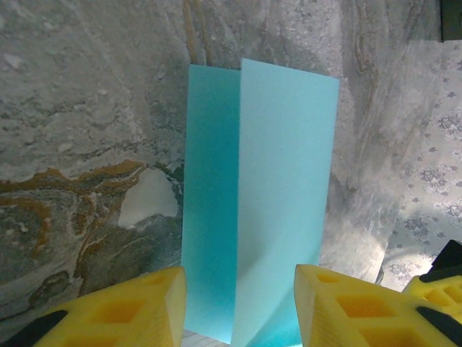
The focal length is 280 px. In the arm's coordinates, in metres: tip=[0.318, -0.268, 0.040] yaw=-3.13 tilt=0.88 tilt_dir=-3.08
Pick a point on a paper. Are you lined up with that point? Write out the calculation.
Paper: pixel (267, 196)
Spot straight below the gripper: (226, 273)
Gap right in the picture ≈ 0.021 m
Gap up in the picture ≈ 0.021 m
Picture right, in the arm's axes = (cos(yaw), sin(yaw)) = (cos(-3.13), sin(-3.13)) = (-1.000, -0.012)
Picture up, in the arm's axes = (-sin(yaw), cos(yaw)) = (0.012, -1.000)
Move = gap right * picture right + gap up * picture up = 0.021 * (-1.000, -0.012) + 0.021 * (0.012, -1.000) = (-0.021, -0.021) m
Goal = tip + move = (0.318, -0.268) + (-0.021, -0.021) = (0.297, -0.289) m
Distance to move = sqrt((-0.021)^2 + (-0.021)^2) = 0.030 m
Lined up (within 0.02 m)? 0.030 >= 0.02, so no
